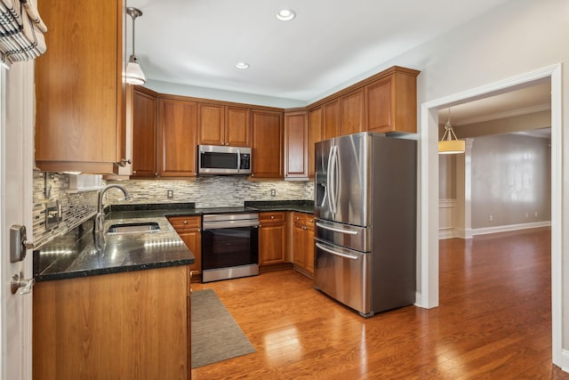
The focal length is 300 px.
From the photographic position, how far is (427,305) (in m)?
3.00

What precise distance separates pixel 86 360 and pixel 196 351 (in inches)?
42.0

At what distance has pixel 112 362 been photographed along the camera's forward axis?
1.35 m

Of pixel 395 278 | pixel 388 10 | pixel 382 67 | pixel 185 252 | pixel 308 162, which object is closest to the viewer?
pixel 185 252

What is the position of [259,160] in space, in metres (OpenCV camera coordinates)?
(-0.38, -0.44, 4.46)

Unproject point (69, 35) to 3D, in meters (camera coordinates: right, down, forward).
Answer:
(-0.94, -0.68, 1.30)

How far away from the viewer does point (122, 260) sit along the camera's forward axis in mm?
1460

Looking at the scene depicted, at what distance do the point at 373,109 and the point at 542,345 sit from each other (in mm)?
2484

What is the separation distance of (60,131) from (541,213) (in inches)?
439

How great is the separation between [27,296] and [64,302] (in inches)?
5.9

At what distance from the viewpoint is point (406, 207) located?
3039 millimetres

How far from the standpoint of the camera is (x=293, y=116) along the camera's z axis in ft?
15.0

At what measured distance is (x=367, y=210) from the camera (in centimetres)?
281

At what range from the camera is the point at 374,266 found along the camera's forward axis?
286 cm

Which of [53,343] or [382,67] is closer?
[53,343]

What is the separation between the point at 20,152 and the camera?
109cm

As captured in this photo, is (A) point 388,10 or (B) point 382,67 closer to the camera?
(A) point 388,10

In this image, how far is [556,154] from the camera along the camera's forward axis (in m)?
2.04

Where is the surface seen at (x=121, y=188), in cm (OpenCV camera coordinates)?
(-122, -1, 222)

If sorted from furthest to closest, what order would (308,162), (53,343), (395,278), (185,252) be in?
(308,162) > (395,278) > (185,252) > (53,343)

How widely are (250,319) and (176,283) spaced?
152 cm

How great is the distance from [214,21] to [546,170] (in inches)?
402

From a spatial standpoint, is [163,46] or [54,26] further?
[163,46]
